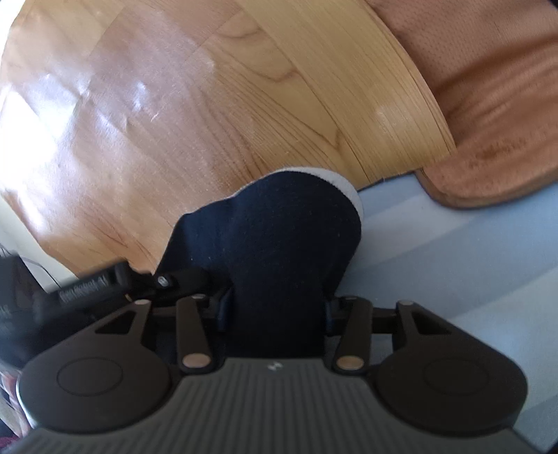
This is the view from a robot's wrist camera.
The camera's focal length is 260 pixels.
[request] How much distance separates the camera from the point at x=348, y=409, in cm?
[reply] Approx. 4.1 cm
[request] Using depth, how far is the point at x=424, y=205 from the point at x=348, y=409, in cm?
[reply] Approx. 19.2 cm
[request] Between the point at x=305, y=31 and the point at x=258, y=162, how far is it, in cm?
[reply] Approx. 10.6 cm
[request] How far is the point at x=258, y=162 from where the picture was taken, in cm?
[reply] Approx. 20.0 cm
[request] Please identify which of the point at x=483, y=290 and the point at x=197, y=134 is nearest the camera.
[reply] The point at x=483, y=290
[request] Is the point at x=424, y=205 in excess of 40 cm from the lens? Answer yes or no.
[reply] No
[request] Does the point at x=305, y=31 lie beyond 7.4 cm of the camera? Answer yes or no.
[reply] Yes
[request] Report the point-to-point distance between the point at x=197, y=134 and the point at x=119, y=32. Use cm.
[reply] Approx. 13.3 cm
